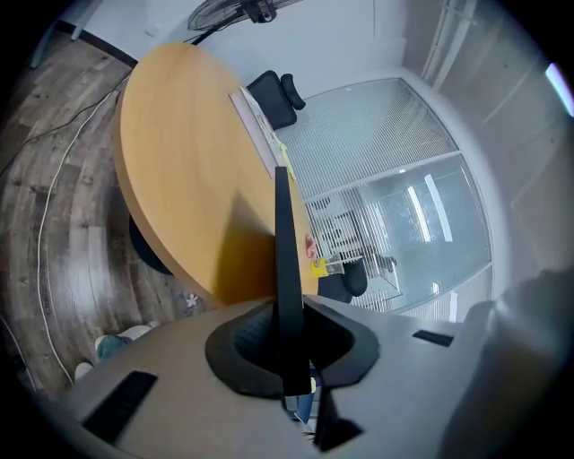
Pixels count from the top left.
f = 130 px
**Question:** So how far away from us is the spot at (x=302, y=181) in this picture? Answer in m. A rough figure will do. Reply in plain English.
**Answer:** 1.06 meters or so.

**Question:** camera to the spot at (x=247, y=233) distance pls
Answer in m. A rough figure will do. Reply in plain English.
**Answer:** Looks like 0.18 meters.

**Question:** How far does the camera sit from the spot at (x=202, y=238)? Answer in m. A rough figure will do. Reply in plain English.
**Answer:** Roughly 0.11 meters.

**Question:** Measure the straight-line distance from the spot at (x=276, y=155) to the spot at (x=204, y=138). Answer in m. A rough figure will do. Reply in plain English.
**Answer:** Estimated: 0.26 meters.

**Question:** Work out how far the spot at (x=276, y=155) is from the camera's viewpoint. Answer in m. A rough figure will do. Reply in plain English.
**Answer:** Estimated at 0.37 meters.

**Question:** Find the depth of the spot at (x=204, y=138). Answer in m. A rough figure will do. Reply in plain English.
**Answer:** It's roughly 0.15 meters from the lens.

